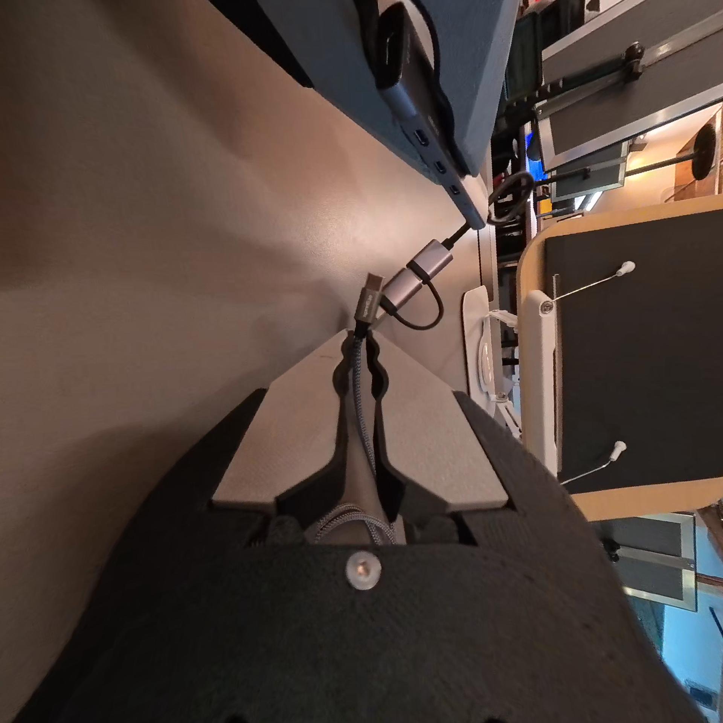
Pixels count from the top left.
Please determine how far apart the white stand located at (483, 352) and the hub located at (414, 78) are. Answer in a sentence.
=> The actual distance between the white stand located at (483, 352) and the hub located at (414, 78) is close to 39.7 cm.
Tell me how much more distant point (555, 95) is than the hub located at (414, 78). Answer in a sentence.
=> In this image, point (555, 95) is behind the hub located at (414, 78) by roughly 51.3 cm.
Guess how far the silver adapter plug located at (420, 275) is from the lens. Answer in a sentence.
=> The distance between the lens and the silver adapter plug located at (420, 275) is 17.4 cm.
